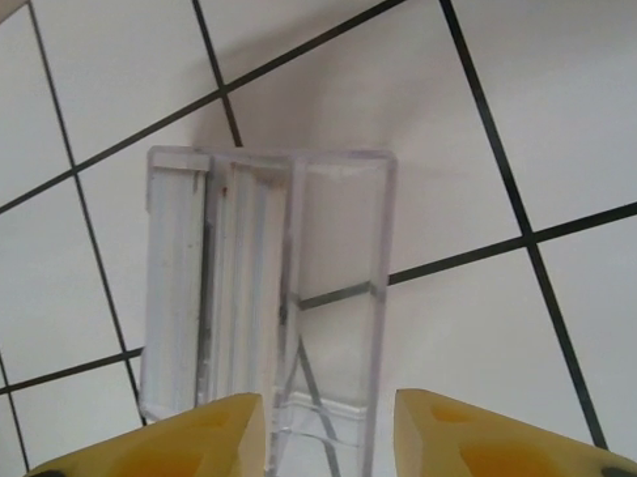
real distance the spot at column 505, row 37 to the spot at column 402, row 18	4 cm
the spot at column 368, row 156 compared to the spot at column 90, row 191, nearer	The spot at column 368, row 156
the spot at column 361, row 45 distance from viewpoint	20 cm
